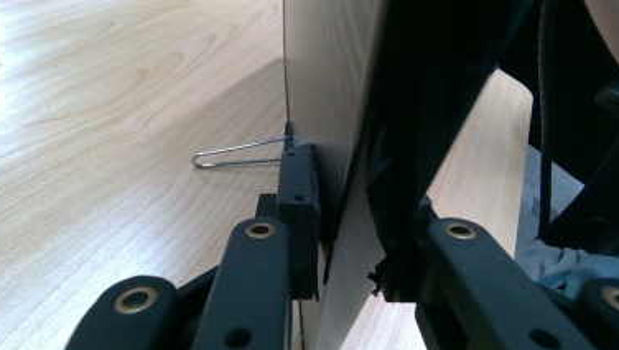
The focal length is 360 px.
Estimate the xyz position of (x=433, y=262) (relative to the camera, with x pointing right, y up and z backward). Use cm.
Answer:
(2.5, -1.8, -7.3)

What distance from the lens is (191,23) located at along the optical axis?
1.156 ft

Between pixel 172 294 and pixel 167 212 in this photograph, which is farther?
pixel 167 212

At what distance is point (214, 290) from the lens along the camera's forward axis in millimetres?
59

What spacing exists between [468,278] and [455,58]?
38 millimetres

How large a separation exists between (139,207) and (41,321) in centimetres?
7.6

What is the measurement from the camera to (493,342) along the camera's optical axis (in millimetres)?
51

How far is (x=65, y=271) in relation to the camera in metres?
0.19

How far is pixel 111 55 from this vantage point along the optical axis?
0.29 metres

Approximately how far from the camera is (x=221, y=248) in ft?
0.75

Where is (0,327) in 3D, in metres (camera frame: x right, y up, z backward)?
(-0.147, -0.073, -0.166)

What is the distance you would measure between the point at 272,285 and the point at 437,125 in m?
0.04

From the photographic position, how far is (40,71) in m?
0.26

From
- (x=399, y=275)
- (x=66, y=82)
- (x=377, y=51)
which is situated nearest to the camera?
(x=377, y=51)

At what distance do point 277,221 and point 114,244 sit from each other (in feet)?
0.55

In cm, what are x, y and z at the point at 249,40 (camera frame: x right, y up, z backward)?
(-6.3, 14.1, -36.9)

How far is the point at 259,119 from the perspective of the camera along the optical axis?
0.31m

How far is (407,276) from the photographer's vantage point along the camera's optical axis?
8.2 centimetres

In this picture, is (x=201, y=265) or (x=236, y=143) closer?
(x=201, y=265)

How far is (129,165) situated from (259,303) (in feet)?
0.71

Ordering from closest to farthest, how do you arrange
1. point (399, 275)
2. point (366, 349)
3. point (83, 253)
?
point (399, 275), point (83, 253), point (366, 349)

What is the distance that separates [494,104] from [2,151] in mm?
512

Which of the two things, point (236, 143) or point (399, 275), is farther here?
point (236, 143)
